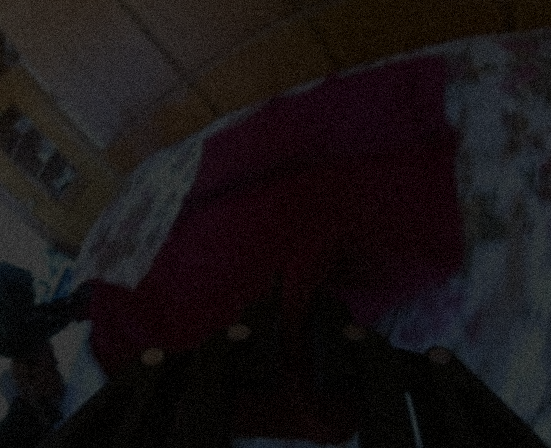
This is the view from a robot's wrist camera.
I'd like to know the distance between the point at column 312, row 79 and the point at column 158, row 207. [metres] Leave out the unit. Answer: 0.442
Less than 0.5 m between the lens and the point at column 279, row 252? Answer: Yes.
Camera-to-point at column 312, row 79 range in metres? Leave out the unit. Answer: 0.561
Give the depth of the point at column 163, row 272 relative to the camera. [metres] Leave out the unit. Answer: 0.374
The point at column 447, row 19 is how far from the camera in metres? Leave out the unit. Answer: 0.328
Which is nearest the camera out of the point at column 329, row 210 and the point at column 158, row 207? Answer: point at column 329, row 210
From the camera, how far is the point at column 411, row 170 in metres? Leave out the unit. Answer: 0.229
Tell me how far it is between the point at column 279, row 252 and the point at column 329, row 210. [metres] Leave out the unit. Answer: 0.063
